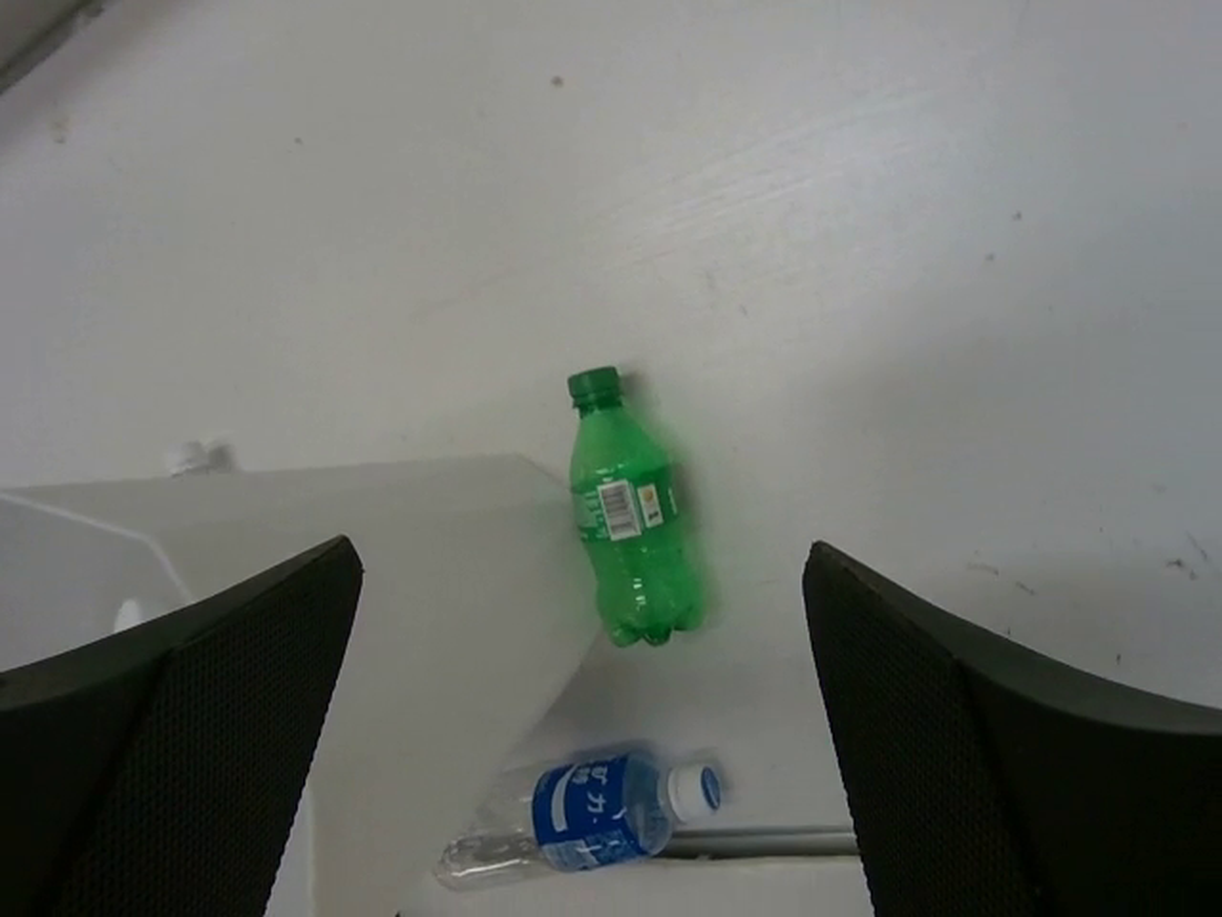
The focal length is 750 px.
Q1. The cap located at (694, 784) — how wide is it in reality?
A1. 0.033 m

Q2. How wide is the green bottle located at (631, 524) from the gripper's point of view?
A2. 0.056 m

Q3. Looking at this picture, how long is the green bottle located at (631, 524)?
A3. 0.161 m

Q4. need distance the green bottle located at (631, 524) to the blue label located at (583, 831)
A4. 0.196 m

